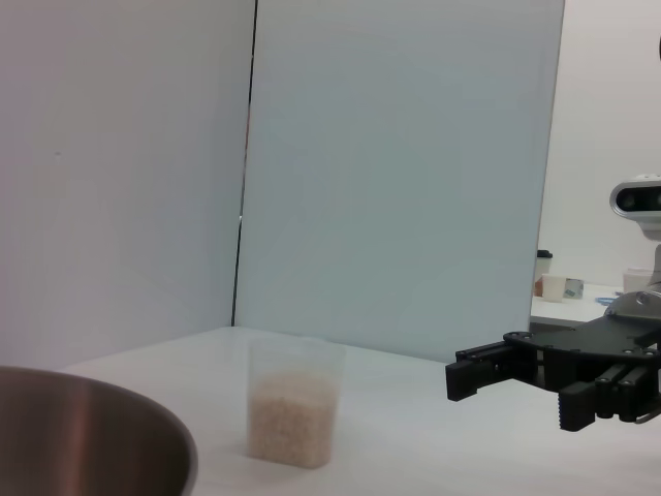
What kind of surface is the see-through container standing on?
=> It is standing on a smooth white surface.
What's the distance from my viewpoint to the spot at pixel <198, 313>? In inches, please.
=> 32.4
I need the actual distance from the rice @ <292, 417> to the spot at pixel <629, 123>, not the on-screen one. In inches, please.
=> 73.8
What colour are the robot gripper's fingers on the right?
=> Black
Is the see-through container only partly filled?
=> Yes, only partly.
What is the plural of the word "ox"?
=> Oxen
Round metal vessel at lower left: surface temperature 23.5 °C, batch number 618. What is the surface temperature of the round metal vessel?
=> The surface temperature of the round metal vessel is 23.5 °C.
